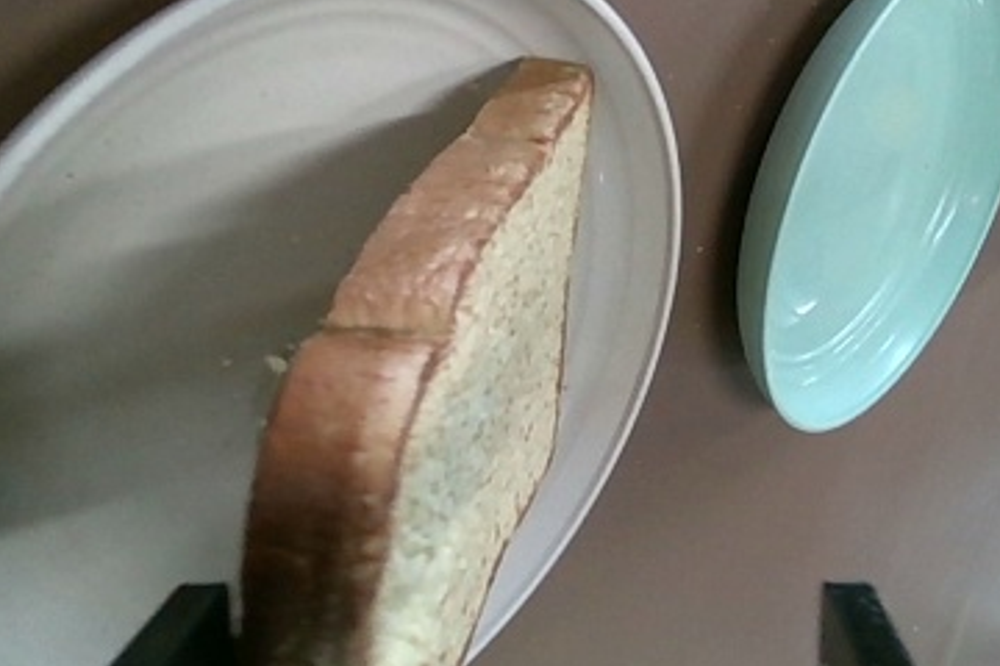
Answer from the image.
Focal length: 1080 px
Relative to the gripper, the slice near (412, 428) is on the left.
